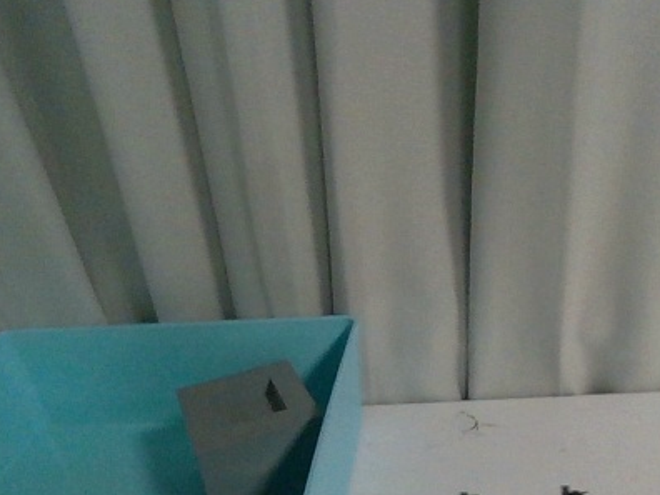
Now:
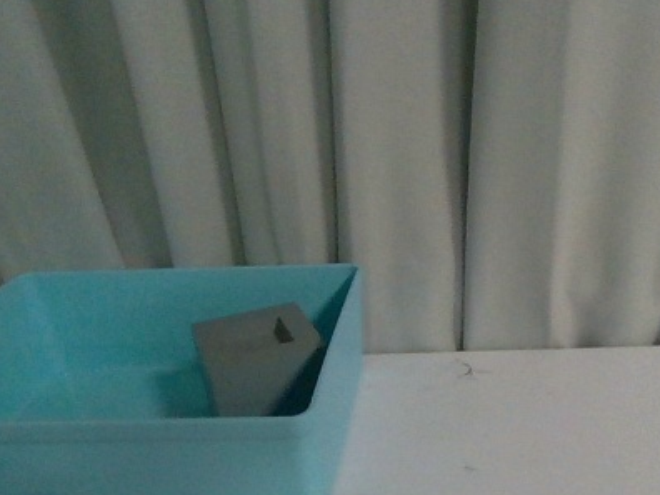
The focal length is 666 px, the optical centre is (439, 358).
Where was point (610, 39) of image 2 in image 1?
[623, 75]
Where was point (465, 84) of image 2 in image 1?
[466, 123]
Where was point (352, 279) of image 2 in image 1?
[348, 332]
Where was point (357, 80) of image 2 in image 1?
[348, 125]
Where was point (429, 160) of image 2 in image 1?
[428, 205]
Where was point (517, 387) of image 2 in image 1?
[527, 443]
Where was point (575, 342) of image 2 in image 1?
[587, 388]
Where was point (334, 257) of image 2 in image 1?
[328, 300]
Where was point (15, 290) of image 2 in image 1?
out of view
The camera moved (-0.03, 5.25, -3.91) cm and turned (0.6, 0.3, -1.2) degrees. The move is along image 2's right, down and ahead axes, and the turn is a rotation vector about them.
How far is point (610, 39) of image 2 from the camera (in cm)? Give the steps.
In image 1: (623, 75)
Lens distortion: small
With the camera's turn undone = (623, 75) rotated by (-0.6, -0.3, 1.2) degrees = (624, 87)
Disparity in y = 87 - 39 = 48 px
Pixels from centre = 87 - 358 = -271 px
Depth = (focal length * move down - pixels from centre * move ahead) / disparity = (666 * 5.25 - (-271) * (-3.91)) / 48 = (3496.5 - 1059.61) / 48 = 2436.89 / 48 = 50.8 cm
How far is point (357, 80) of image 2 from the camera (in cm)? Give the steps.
In image 1: (348, 125)
Lens distortion: small
With the camera's turn undone = (348, 125) rotated by (-0.6, -0.3, 1.2) degrees = (350, 131)
Disparity in y = 131 - 80 = 51 px
Pixels from centre = 131 - 358 = -227 px
Depth = (focal length * move down - pixels from centre * move ahead) / disparity = (666 * 5.25 - (-227) * (-3.91)) / 51 = (3496.5 - 887.57) / 51 = 2608.93 / 51 = 51.2 cm
